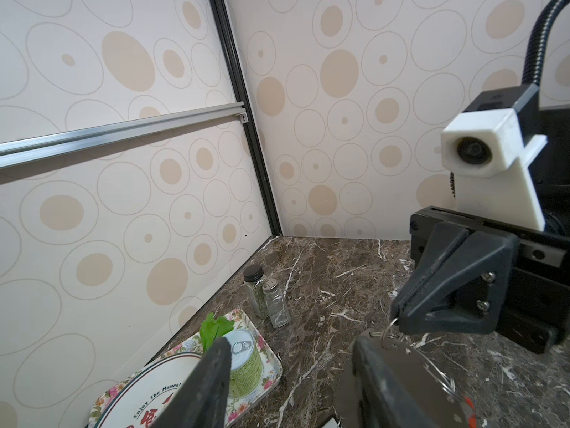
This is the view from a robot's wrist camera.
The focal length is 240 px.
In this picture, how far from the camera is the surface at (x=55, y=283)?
16.4 in
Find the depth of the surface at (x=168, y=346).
20.8 in
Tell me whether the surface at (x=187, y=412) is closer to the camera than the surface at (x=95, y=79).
yes
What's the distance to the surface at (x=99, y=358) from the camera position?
18.3 in
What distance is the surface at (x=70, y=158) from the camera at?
17.0 in
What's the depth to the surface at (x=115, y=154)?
19.4 in
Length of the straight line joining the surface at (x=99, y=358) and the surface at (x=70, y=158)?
13.9 in
